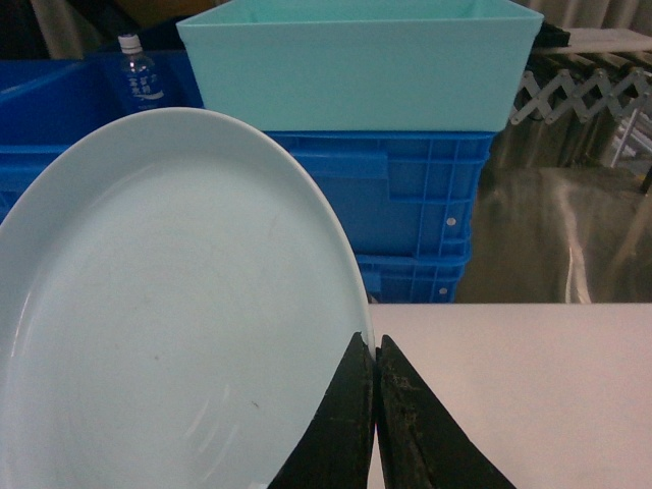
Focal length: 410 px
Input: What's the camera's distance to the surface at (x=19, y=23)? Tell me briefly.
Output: The surface at (x=19, y=23) sits 0.995 m from the camera.
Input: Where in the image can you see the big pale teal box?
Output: (x=357, y=61)
